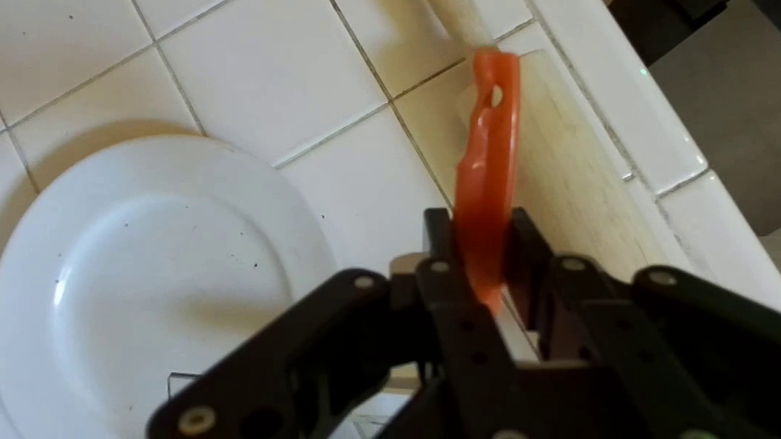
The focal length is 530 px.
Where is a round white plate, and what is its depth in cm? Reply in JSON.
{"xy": [165, 248], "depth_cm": 32.2}
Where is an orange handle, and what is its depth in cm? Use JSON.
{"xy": [485, 172], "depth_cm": 15.9}
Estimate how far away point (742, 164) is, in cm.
118.1
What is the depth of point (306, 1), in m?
0.341
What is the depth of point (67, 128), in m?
0.347
